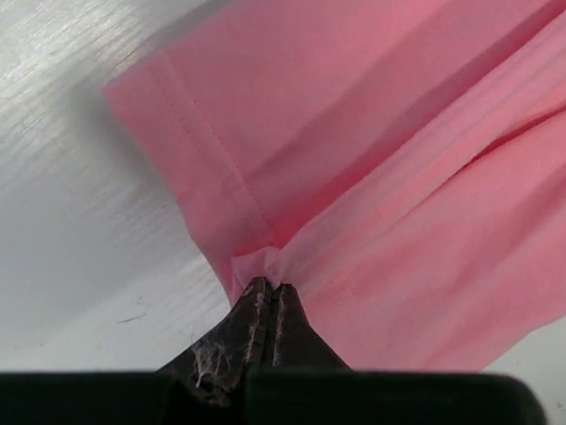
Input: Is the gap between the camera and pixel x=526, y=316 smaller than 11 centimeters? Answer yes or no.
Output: No
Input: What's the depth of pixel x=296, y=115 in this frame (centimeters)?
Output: It's 16.6 centimeters away.
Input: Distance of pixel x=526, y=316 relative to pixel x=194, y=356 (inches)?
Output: Roughly 7.0 inches in a straight line.
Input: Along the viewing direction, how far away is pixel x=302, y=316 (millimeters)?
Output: 113 millimeters from the camera.
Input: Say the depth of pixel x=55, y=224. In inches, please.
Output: 6.8 inches.
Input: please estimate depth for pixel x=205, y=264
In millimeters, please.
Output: Around 188 millimeters.
